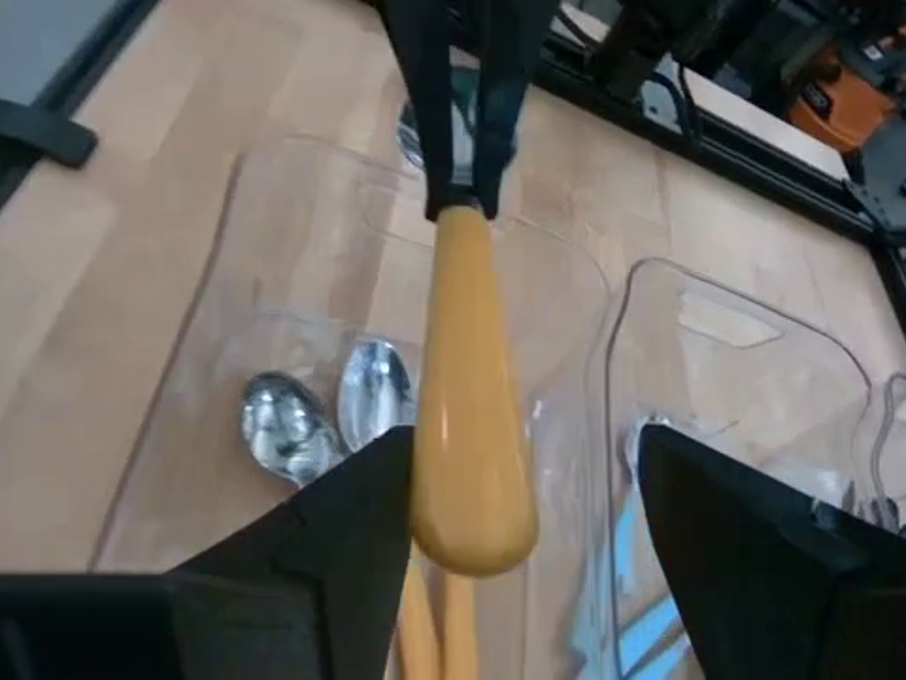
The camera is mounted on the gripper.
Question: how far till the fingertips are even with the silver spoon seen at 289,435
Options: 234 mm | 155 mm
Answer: 155 mm

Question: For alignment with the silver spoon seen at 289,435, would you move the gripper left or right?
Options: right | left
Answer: left

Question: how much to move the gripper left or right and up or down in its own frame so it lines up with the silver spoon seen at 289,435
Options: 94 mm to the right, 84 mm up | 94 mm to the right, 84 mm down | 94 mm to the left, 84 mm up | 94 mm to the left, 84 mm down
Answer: 94 mm to the left, 84 mm down

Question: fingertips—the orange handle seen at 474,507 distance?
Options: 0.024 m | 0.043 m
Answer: 0.024 m

